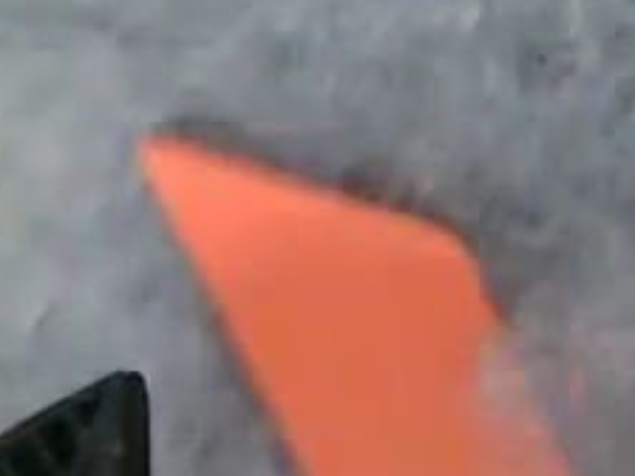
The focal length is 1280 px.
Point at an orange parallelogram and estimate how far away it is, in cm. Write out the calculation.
Position in the image: (378, 369)
Edge pixels: (275, 424), (497, 311)
Size in pixels = √((497 - 275)² + (424 - 311)²) = 249 px
True size ≈ 2.7 cm
Distance = focal length · true size / size in pixels = 1280 · 2.7 / 249 = 13.9 cm
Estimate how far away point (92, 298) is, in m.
0.142
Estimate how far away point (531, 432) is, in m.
0.145
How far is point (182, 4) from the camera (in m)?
0.134
